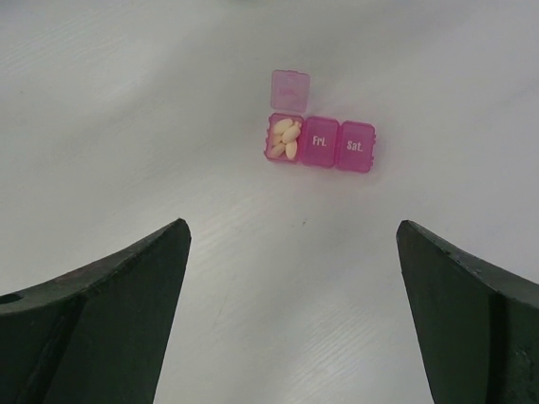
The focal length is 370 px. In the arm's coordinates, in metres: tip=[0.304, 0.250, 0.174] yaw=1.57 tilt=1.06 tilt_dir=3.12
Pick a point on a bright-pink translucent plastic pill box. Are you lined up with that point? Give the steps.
Bright-pink translucent plastic pill box: at (321, 141)
Where the gripper would land if lowered vertically: (289, 240)
Gap right in the image ≈ 0.024 m
Gap up in the image ≈ 0.076 m
Image right, in the arm's axes = (cos(yaw), sin(yaw)) = (cos(1.57), sin(1.57)) = (0.001, 1.000)
Image up, in the arm's axes = (-sin(yaw), cos(yaw)) = (-1.000, 0.001)
Move = gap right · image right + gap up · image up = 0.024 · (0.001, 1.000) + 0.076 · (-1.000, 0.001) = (-0.076, 0.024) m
Target = tip + move = (0.304, 0.250) + (-0.076, 0.024) = (0.228, 0.274) m
Length of the move = √((-0.076)² + 0.024²) = 0.080 m
Lined up (within 0.02 m)? 0.080 ≥ 0.02, so no
